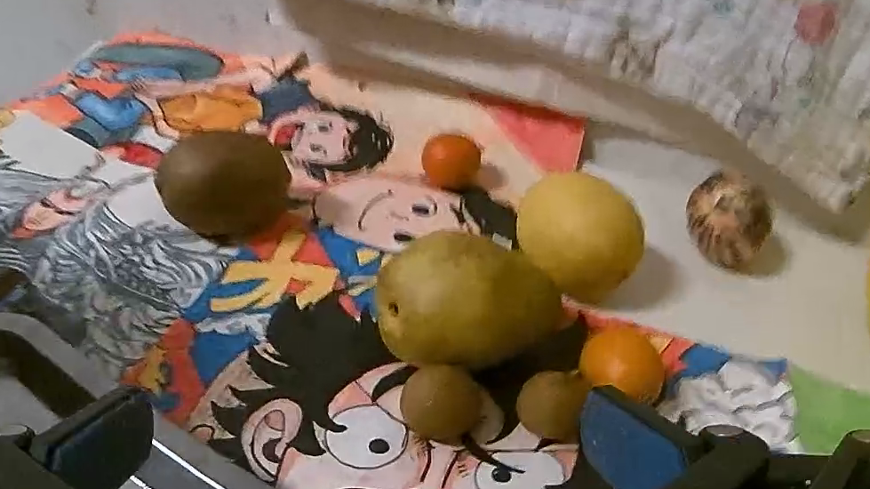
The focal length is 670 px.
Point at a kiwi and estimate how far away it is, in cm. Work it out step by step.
Location: (223, 182)
Edge pixels: (156, 184), (289, 184)
Span in pixels = 289 − 156 = 133 px
Real span ≈ 6.3 cm
Distance from the camera = focal length × real span ÷ span in pixels = 670 × 6.3 ÷ 133 = 31.7 cm
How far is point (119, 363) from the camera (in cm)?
24.9
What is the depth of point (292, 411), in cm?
24.2
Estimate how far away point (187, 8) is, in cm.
48.4
